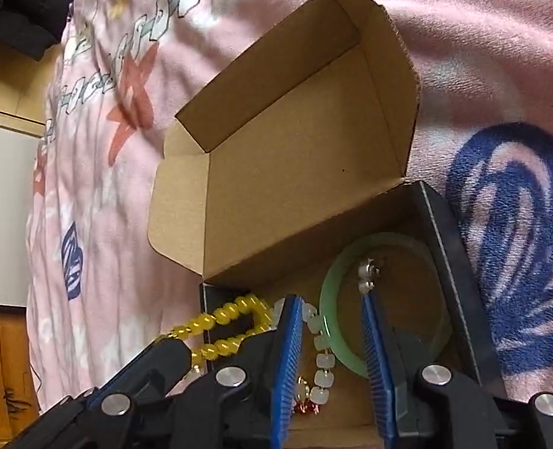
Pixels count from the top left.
Q: distance from camera to pixel (303, 242) in cm?
A: About 18.9 centimetres.
Q: Give the depth of pixel (25, 138) relative to the camera. (in cm)
A: Roughly 146.1 centimetres.
Q: Pixel (465, 149) or pixel (332, 74), which one's closer?
A: Pixel (465, 149), I think.
Q: How long would a straight line from pixel (332, 74) to pixel (354, 154) be in cm?
A: Estimated: 6.0 centimetres.
Q: Give me the depth of pixel (399, 442). (in cm)
A: 6.4 centimetres, roughly.
Q: Tell me how far it is between pixel (303, 242) and pixel (251, 0). (in cm)
A: Around 21.0 centimetres, point to point.
